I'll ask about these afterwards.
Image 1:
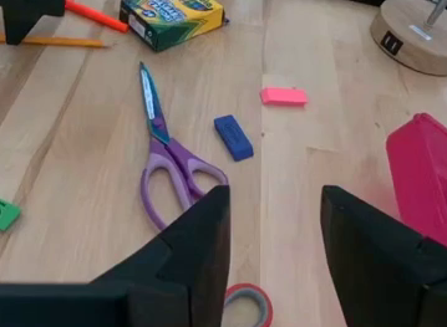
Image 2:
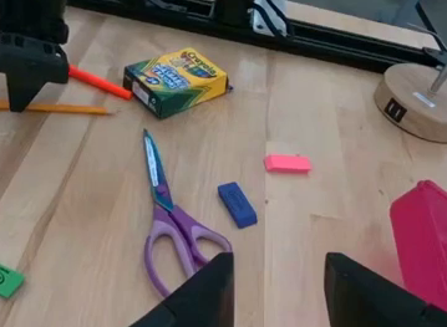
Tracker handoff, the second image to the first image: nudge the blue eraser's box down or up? up
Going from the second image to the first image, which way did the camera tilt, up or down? down
